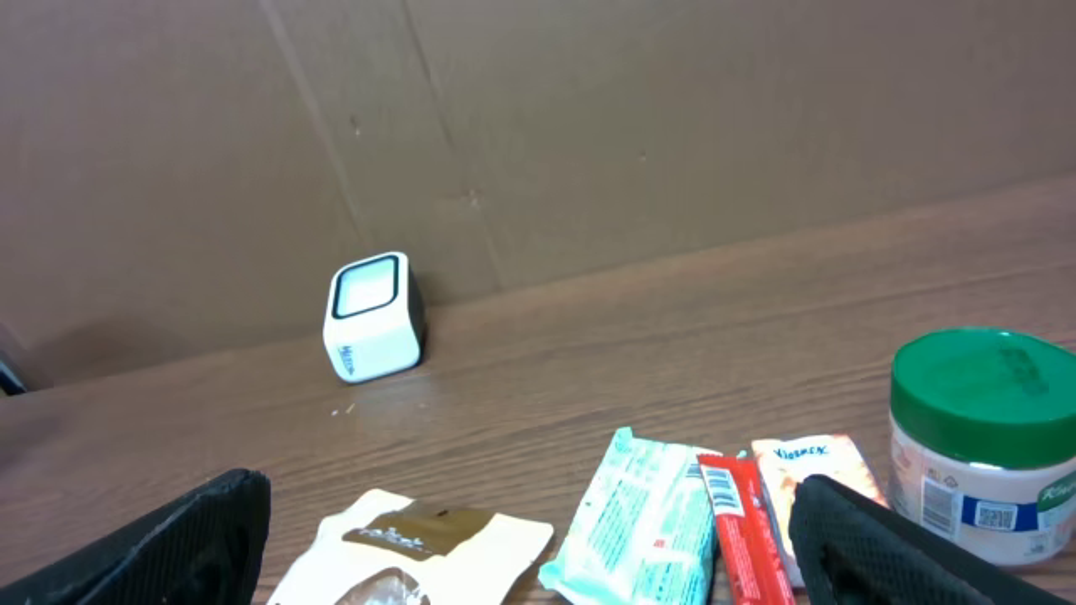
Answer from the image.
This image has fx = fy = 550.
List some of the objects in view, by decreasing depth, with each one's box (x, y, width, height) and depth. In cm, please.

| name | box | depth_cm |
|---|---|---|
| small white cube device | [323, 252, 102, 131] | 53.0 |
| white and brown packet | [267, 489, 286, 116] | 30.4 |
| white and orange packet | [752, 434, 136, 153] | 28.5 |
| teal plastic packet | [540, 429, 176, 176] | 27.7 |
| red packet | [698, 454, 97, 151] | 24.9 |
| jar with green lid | [889, 328, 187, 238] | 20.7 |

